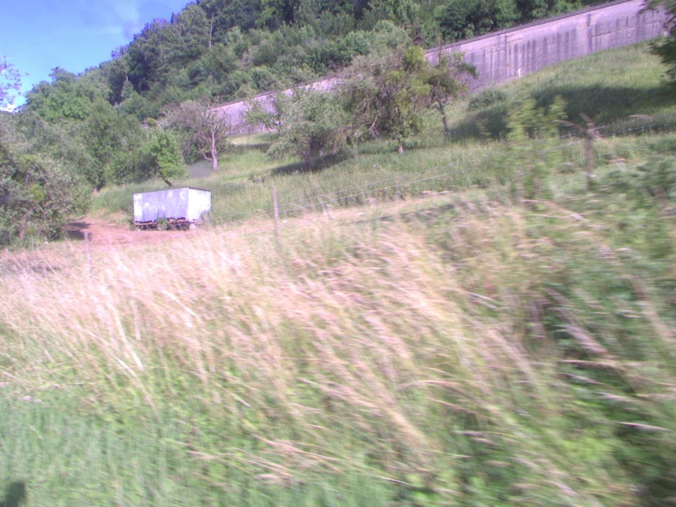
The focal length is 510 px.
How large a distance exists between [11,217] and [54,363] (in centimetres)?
1144

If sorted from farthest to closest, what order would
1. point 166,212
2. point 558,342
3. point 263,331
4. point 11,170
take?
point 166,212
point 11,170
point 263,331
point 558,342

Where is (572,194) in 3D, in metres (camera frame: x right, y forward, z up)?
(2.52, 5.59, 0.61)

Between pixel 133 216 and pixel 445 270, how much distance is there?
37.2m

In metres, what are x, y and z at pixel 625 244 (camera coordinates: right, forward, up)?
(2.37, 4.29, 0.07)

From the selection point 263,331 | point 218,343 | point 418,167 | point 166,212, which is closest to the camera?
point 263,331

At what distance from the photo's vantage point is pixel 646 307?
3.53 metres

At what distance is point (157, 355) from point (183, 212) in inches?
1096

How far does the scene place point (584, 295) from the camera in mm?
3592

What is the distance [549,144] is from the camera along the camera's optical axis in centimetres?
566

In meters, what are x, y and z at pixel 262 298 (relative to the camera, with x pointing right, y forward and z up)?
(-0.80, 5.30, -0.45)

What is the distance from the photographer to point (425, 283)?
16.0 feet

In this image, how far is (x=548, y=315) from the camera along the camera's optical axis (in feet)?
13.3

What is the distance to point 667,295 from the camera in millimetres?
3411

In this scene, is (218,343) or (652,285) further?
(218,343)

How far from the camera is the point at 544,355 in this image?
3577mm

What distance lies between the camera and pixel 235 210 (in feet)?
107

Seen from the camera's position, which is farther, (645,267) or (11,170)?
(11,170)

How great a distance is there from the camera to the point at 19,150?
48.7ft

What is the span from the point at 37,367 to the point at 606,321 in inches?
219

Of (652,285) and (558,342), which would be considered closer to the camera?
(652,285)

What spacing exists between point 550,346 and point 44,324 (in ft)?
19.5

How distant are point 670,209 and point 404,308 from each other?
8.79 ft
